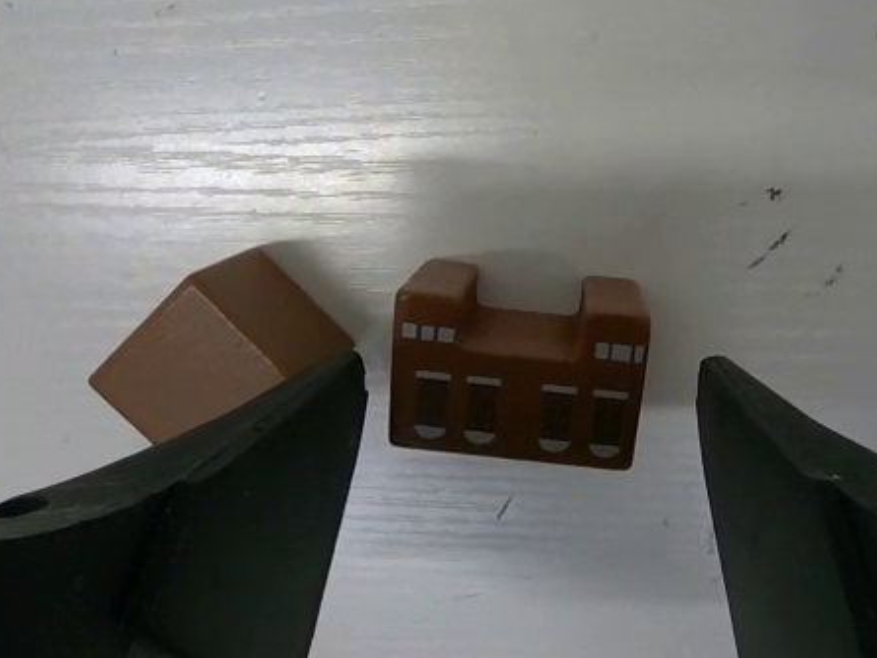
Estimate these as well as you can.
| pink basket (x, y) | no pink basket in this image |
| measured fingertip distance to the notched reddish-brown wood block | 1.3 centimeters |
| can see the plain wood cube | Y |
